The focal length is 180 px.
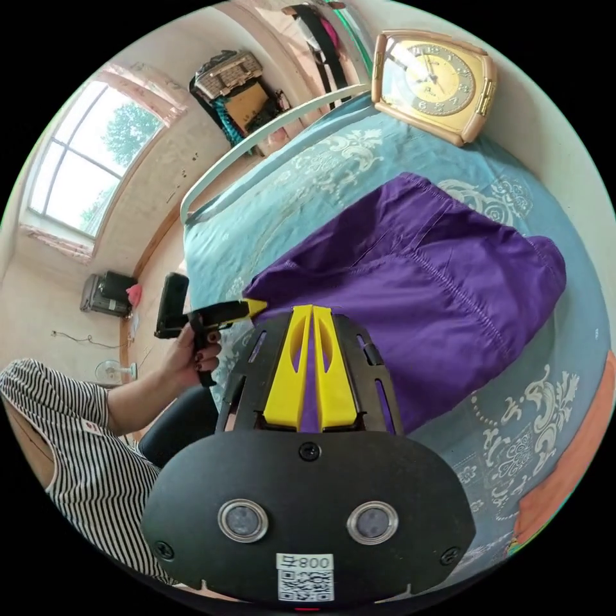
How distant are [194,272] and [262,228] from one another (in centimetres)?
27.2

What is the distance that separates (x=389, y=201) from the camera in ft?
0.918

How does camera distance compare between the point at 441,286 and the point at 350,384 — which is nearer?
the point at 350,384

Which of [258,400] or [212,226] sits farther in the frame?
[212,226]

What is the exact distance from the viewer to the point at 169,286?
235mm

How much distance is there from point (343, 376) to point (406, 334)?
20.8 centimetres

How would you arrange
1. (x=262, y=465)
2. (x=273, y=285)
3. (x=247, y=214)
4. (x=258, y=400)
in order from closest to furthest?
(x=262, y=465), (x=258, y=400), (x=273, y=285), (x=247, y=214)

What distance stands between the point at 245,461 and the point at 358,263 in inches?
11.53

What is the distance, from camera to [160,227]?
7.015ft

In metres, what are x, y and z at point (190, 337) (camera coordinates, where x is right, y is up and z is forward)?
(-0.181, -0.035, 0.239)

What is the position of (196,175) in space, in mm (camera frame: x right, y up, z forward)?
(-1679, 2071, 1880)

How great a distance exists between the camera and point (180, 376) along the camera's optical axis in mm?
242

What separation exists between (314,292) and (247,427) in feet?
0.854

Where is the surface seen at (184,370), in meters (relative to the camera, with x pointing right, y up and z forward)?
(-0.206, -0.092, 0.247)

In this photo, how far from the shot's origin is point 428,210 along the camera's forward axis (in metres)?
0.244

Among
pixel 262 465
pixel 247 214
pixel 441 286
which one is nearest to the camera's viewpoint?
pixel 262 465

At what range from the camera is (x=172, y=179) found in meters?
1.676

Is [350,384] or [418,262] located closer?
[350,384]

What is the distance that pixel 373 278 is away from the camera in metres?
0.270

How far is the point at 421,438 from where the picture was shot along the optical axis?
0.701 ft

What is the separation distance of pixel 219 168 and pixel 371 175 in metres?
0.513

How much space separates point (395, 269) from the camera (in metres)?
0.257

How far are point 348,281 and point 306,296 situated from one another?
0.074 metres
